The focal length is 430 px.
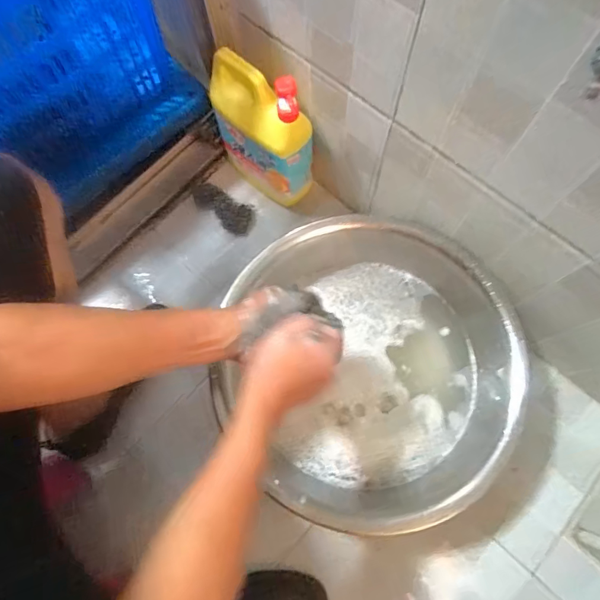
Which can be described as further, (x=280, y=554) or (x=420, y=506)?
(x=280, y=554)

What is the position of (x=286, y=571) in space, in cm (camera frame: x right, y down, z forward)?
(-2.1, 43.0, 67.2)

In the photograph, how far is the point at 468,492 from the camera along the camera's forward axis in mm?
571

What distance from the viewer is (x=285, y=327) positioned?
45.1 cm

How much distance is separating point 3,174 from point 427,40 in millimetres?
437

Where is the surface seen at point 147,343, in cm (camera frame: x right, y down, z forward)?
(-15.4, 4.4, 42.9)

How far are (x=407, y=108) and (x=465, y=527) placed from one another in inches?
24.88

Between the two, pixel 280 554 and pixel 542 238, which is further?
pixel 280 554

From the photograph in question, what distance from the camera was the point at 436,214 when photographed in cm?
64.5

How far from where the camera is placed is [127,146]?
2.435ft

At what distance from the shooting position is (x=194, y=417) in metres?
0.780

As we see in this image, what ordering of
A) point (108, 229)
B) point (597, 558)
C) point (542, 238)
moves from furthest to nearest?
point (108, 229)
point (597, 558)
point (542, 238)

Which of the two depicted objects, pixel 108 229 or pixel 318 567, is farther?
pixel 108 229

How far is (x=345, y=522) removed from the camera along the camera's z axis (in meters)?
0.567

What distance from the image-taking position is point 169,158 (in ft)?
2.746

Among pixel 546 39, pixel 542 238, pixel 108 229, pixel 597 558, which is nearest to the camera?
pixel 546 39

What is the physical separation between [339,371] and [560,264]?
35.8 centimetres

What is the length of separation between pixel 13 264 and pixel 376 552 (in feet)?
2.138

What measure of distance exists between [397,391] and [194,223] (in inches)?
19.98

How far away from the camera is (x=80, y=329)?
0.391m

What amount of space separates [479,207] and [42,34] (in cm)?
60.0

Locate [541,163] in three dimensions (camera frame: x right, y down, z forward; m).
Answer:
(0.260, -0.147, 0.459)

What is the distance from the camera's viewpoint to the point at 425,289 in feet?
2.470
